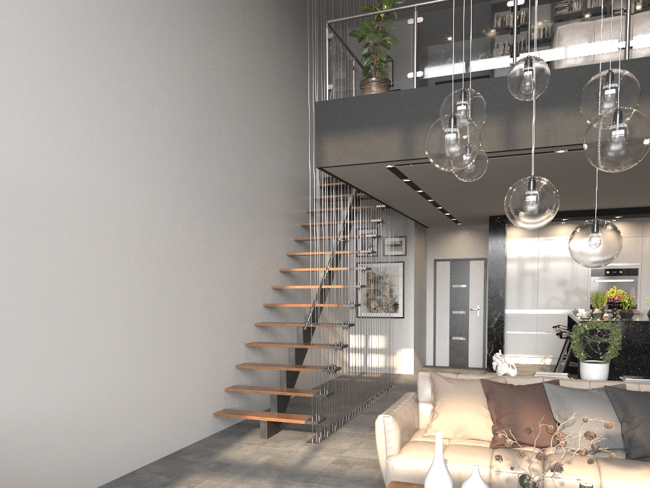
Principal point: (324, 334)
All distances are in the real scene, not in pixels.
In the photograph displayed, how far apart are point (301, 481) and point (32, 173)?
292 centimetres

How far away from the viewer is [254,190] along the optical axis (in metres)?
6.57

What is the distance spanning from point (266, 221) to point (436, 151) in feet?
15.6

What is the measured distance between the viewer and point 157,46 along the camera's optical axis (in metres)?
4.85

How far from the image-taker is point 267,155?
6.88 m

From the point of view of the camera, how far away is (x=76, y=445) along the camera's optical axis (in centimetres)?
408

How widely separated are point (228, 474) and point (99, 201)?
2.38 m

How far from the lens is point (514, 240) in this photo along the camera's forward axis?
9.10 m

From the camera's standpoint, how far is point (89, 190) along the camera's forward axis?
415cm

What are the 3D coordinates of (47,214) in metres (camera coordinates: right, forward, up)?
(-1.90, 3.80, 0.82)

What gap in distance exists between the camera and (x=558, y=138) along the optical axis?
4.47 meters

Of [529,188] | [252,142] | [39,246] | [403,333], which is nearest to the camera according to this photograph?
[529,188]

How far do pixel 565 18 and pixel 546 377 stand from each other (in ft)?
9.45

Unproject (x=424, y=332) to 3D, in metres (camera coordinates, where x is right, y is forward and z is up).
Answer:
(1.92, 10.66, 0.05)

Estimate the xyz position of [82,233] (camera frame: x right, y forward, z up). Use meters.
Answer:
(-1.79, 4.10, 0.74)

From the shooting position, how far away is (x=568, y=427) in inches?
151

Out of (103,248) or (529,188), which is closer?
(529,188)

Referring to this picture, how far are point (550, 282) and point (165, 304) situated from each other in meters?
6.44

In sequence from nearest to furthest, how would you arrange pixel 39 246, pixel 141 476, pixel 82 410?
pixel 39 246
pixel 82 410
pixel 141 476

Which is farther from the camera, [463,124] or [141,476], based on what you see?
[141,476]

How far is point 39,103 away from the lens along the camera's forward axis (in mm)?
3717

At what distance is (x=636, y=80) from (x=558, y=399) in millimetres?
2288
